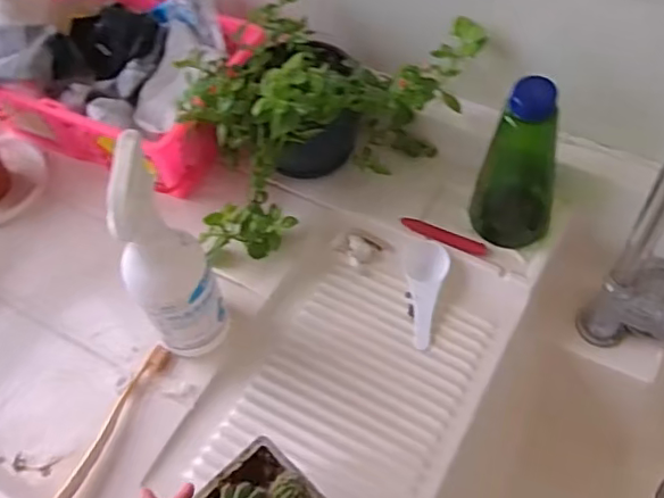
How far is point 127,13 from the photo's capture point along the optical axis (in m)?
0.793

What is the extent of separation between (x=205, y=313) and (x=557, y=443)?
0.477m

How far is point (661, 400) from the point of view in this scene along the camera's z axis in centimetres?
79.3

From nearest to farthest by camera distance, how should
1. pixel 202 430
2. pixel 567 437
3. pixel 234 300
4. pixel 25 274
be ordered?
1. pixel 202 430
2. pixel 234 300
3. pixel 567 437
4. pixel 25 274

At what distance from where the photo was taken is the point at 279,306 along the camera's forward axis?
68.8cm

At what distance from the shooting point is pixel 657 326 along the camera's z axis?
2.096ft

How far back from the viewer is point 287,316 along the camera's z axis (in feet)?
2.237

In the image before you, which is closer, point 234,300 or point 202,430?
point 202,430

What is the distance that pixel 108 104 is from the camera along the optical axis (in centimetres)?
74.4

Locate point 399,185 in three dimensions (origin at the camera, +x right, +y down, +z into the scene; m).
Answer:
(0.079, -0.073, 0.754)

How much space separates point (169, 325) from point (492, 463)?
430 millimetres

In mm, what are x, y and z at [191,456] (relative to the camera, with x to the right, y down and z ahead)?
(-127, 188, 599)

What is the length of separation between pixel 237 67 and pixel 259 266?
0.709 feet

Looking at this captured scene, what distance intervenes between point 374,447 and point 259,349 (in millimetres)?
151

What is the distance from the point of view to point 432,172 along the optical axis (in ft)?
2.495

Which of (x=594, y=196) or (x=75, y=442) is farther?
(x=594, y=196)

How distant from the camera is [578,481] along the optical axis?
791 millimetres

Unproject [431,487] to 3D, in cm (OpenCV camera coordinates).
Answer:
(8.9, 21.2, 57.5)

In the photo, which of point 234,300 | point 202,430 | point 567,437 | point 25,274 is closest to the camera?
point 202,430

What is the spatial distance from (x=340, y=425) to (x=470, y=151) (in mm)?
356

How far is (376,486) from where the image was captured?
0.577 metres

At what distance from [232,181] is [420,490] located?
1.435ft

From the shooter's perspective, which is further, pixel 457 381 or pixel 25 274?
pixel 25 274
